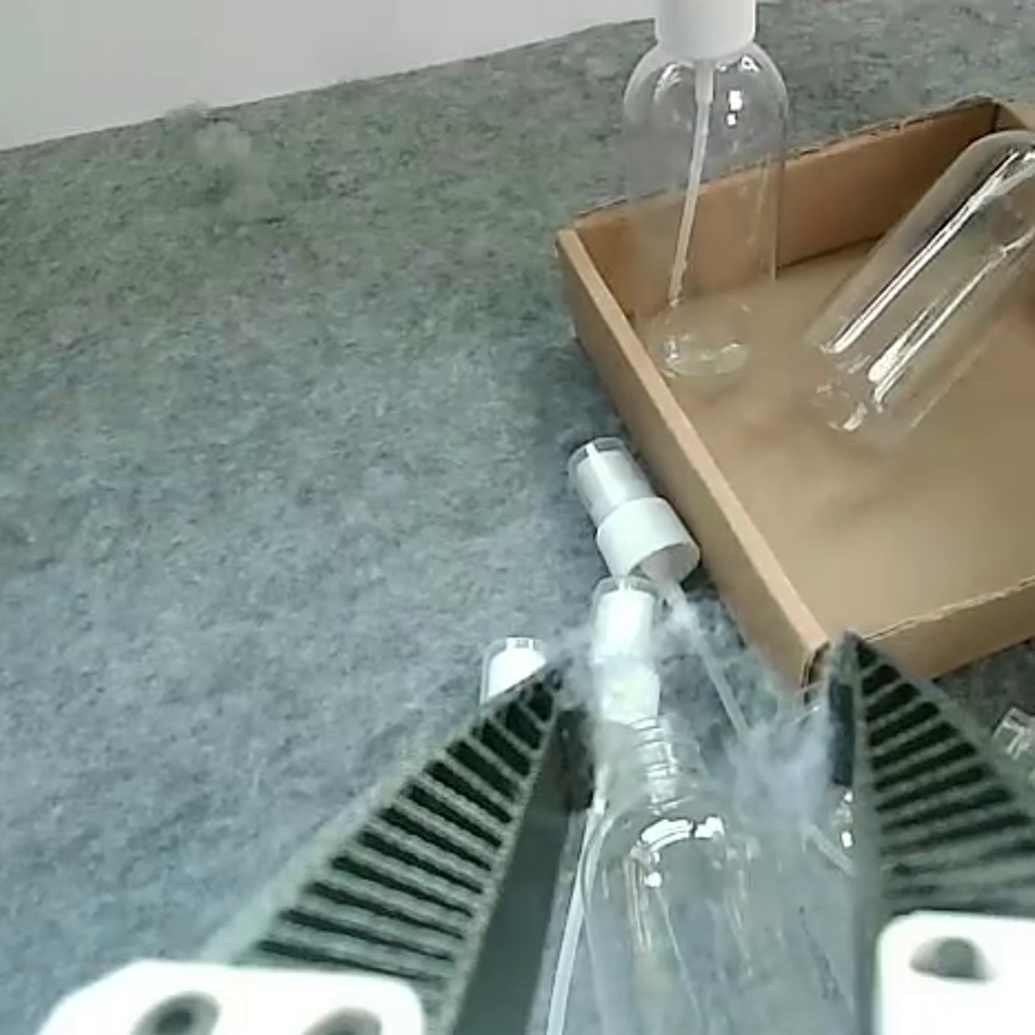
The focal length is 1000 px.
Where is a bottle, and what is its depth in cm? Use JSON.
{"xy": [705, 98], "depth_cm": 23.1}
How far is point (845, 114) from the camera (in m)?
0.38
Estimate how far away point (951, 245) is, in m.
0.28
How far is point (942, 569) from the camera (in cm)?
26.2
